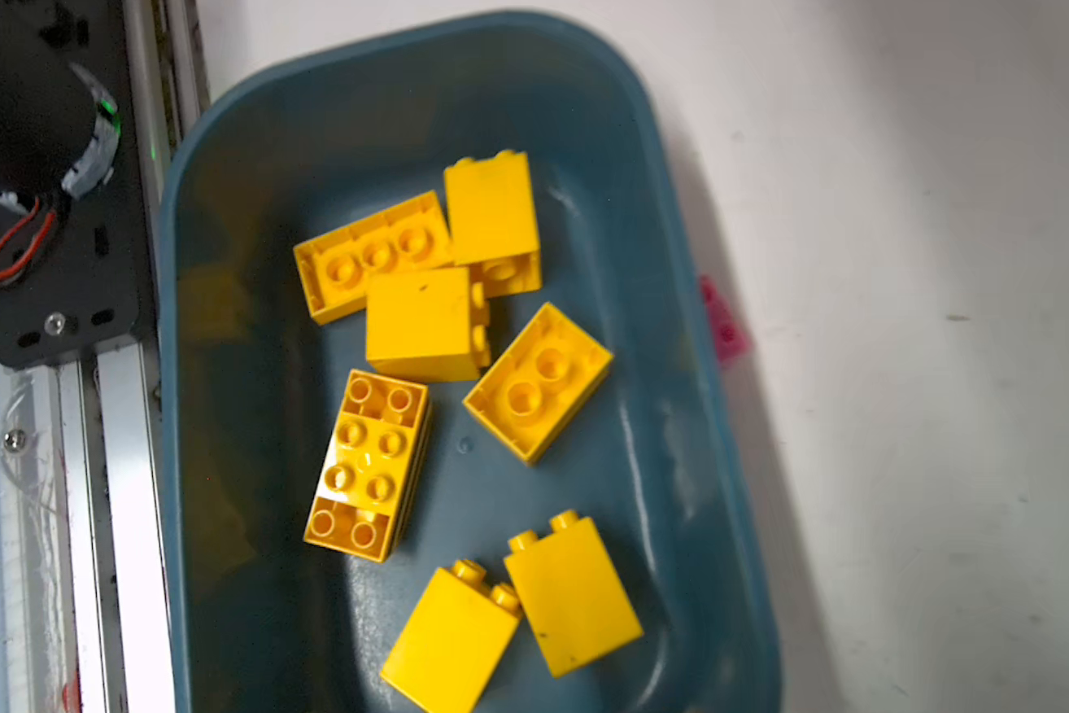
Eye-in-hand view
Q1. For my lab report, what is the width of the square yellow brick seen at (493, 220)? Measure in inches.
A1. 1.2

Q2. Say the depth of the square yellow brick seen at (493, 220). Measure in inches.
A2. 8.1

